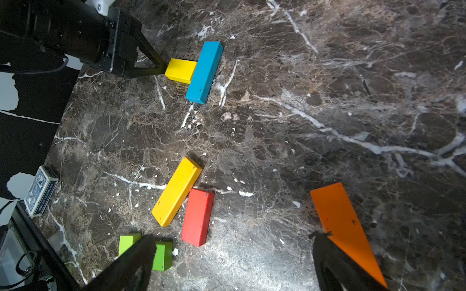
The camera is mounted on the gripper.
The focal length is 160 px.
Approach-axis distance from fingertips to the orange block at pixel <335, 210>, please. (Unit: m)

0.048 m.

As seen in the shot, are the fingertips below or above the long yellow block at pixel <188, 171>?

Below.

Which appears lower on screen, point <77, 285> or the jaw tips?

Point <77, 285>.

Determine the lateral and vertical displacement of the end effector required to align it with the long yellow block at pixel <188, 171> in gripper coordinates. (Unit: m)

Left by 0.059 m, down by 0.036 m.

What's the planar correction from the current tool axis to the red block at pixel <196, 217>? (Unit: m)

Left by 0.044 m, down by 0.074 m.

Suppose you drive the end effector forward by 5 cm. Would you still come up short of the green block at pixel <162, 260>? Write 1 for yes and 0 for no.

1

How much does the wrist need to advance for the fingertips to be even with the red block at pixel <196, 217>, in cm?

8.4 cm.

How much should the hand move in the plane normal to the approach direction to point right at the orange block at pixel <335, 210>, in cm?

Right by 9.5 cm, down by 2.5 cm.

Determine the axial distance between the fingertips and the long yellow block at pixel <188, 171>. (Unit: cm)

12.3 cm.

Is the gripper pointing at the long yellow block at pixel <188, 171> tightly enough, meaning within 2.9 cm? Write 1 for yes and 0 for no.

0

